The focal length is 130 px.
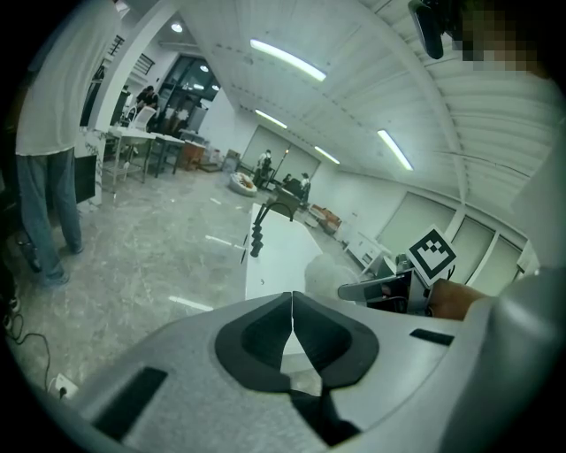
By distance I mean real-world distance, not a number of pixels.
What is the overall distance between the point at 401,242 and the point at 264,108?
5.84 metres

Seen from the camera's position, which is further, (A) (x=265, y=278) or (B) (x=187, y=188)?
(B) (x=187, y=188)

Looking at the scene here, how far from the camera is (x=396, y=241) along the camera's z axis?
3.00 m

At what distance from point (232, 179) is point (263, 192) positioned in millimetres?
1567

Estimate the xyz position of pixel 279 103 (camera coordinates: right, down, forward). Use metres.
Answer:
(-0.254, -3.561, 3.050)

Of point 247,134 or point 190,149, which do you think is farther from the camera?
point 247,134

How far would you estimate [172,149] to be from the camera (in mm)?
2196

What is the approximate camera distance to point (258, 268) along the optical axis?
0.66m

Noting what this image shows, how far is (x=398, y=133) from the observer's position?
1.78 m

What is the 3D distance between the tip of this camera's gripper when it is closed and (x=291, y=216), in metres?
0.84

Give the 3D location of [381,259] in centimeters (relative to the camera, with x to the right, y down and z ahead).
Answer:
(232.5, 79.4, 290.3)

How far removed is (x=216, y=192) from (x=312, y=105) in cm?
305.9

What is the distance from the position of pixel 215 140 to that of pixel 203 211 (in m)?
4.42

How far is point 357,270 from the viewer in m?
3.06

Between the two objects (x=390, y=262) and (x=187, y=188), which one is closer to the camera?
(x=187, y=188)

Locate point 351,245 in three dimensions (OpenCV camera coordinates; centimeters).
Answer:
(182.9, 51.2, 363.9)

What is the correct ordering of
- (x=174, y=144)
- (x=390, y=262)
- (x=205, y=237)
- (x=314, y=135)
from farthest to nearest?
1. (x=314, y=135)
2. (x=390, y=262)
3. (x=174, y=144)
4. (x=205, y=237)

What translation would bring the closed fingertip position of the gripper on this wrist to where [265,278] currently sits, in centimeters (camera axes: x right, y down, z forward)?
(-21.8, 42.8, 111.4)

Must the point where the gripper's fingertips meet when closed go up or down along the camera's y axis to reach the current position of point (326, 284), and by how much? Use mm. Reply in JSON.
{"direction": "down", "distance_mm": 51}

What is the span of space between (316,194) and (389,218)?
316.2cm

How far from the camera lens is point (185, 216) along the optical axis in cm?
151.4

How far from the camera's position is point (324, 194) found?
570.4 cm

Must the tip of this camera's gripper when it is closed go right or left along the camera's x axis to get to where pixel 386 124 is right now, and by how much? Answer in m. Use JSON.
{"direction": "right", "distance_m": 1.830}

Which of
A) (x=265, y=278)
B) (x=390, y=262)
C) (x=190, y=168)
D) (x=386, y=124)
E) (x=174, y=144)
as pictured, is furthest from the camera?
(x=190, y=168)

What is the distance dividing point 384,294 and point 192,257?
55.03 inches

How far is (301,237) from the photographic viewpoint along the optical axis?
66.37 inches

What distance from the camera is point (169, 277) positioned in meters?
0.80
